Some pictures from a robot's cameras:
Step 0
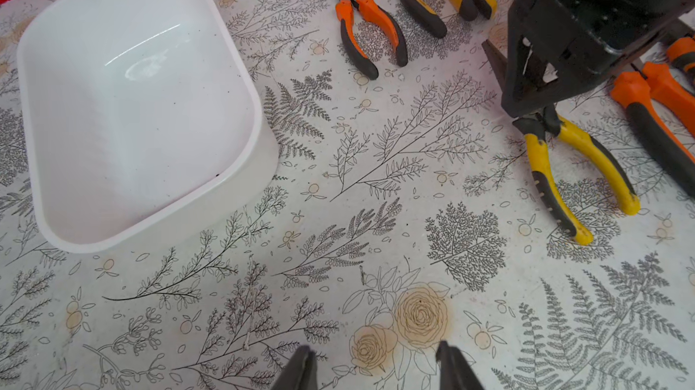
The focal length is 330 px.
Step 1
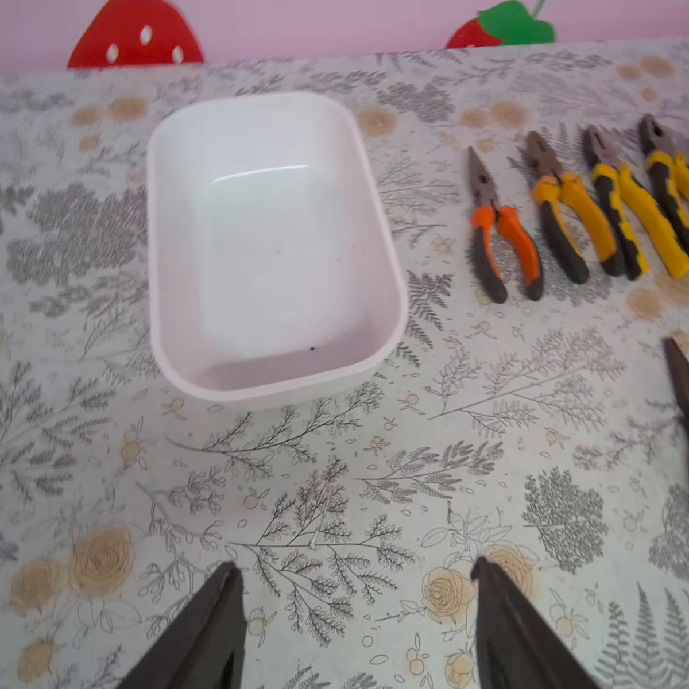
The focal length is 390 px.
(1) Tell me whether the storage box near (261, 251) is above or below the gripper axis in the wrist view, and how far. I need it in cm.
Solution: About 1.4 cm up.
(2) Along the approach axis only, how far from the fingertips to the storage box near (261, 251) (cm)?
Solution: Close to 27.4 cm.
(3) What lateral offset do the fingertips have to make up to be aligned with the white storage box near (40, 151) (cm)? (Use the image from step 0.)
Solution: Probably 24.7 cm to the left.
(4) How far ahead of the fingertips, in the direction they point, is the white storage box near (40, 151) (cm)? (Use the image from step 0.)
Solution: Approx. 15.4 cm.
